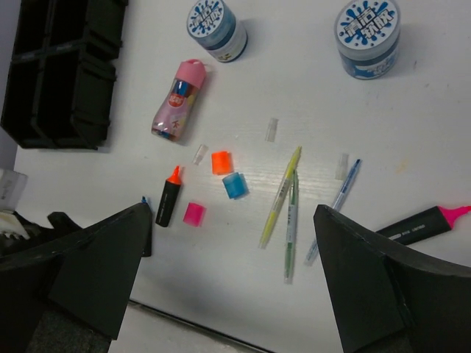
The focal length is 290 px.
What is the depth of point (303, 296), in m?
0.359
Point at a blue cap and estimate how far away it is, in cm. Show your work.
Pixel: (234, 184)
Edge pixels: (230, 174), (239, 196)
Size in pixels = √((239 − 230)² + (196 − 174)²) = 24 px
Real size ≈ 3.4 cm
Distance = focal length × real size ÷ size in pixels = 290 × 3.4 ÷ 24 = 41.1 cm
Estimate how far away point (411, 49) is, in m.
0.336
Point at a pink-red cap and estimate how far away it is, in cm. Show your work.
Pixel: (192, 71)
Edge pixels: (179, 65), (205, 77)
Size in pixels = √((205 − 179)² + (77 − 65)²) = 29 px
Real size ≈ 4.2 cm
Distance = focal length × real size ÷ size in pixels = 290 × 4.2 ÷ 29 = 42.0 cm
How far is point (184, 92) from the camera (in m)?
0.438
